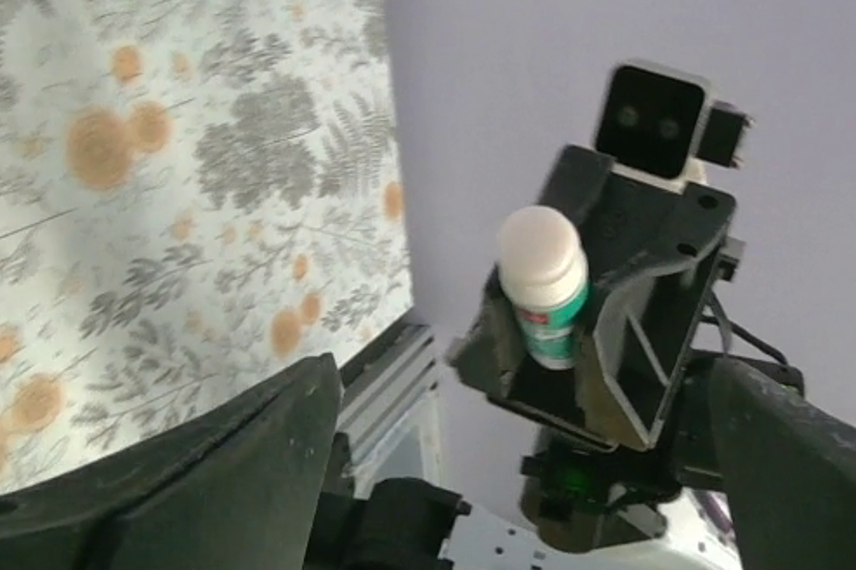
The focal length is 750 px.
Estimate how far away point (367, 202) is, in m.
0.722
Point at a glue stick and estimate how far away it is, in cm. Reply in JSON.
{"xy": [544, 261], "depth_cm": 15.6}
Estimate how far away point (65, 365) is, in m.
0.404
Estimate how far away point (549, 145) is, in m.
0.764
